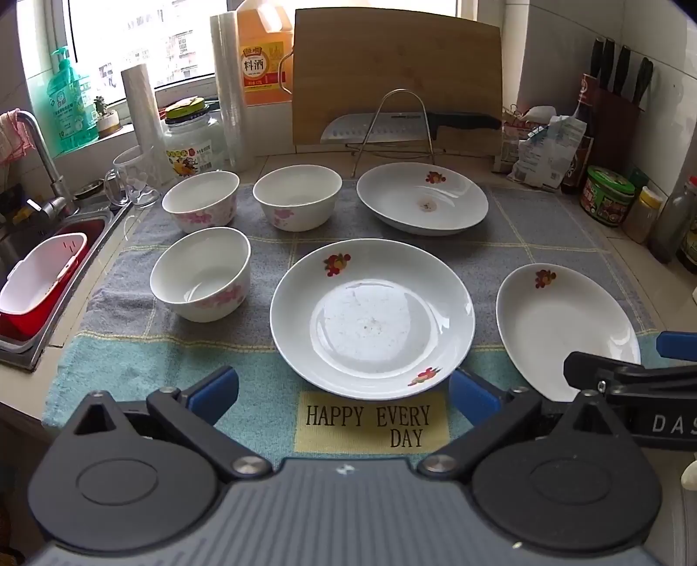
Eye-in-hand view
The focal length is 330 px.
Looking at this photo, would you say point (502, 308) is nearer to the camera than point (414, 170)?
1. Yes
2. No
1
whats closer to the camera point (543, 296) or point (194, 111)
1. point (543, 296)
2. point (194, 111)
1
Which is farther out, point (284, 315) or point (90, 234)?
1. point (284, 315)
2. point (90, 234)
2
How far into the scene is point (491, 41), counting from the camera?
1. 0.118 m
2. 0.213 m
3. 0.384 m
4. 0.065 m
3
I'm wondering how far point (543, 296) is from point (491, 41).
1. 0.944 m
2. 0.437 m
2
